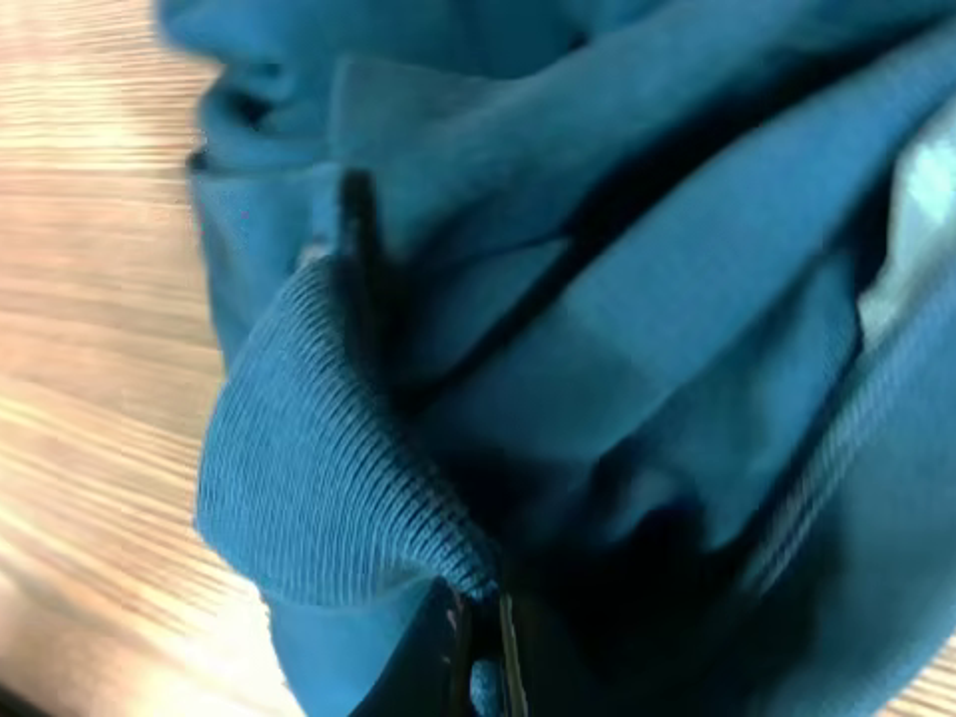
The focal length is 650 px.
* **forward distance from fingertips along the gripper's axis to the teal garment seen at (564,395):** 2.8in
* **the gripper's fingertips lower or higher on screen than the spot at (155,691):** higher
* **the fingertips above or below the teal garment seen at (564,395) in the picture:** below
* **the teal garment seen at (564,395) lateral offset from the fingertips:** right 0.6in
